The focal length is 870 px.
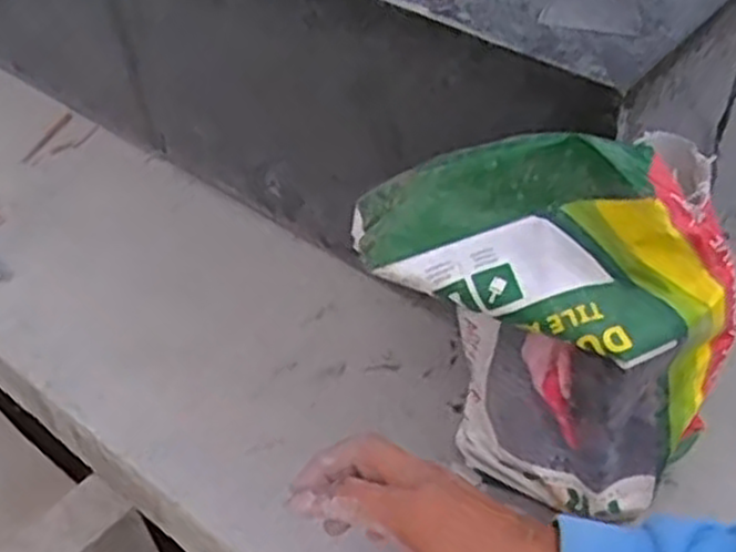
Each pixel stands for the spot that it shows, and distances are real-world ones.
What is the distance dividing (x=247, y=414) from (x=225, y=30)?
0.498 metres

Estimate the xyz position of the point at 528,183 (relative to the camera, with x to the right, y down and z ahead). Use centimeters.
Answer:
(14.9, -8.6, 80.4)

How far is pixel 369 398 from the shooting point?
1095 mm

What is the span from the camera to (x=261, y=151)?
4.122ft

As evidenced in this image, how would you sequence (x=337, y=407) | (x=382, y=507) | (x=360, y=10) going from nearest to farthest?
(x=382, y=507)
(x=360, y=10)
(x=337, y=407)

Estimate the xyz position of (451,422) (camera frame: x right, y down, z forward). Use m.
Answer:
(0.103, 0.180, 1.062)

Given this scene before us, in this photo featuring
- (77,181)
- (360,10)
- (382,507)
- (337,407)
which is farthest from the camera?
(77,181)

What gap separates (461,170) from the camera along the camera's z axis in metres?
0.812

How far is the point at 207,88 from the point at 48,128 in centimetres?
49.4

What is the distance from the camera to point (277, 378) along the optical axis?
1.144 meters

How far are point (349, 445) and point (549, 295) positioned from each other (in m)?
0.366

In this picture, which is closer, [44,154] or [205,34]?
[205,34]

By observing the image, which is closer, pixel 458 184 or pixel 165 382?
pixel 458 184

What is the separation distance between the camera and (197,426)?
1092 mm

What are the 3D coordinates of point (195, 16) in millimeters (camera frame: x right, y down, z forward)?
(-231, -349, 1178)

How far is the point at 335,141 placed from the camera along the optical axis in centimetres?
112.1

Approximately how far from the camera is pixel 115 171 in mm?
1532

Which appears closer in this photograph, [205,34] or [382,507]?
[382,507]

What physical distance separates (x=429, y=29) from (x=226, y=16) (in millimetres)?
353

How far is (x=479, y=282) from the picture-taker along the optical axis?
2.620ft

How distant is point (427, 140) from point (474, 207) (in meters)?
0.202

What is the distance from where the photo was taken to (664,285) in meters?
0.782

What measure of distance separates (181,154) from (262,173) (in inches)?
8.23
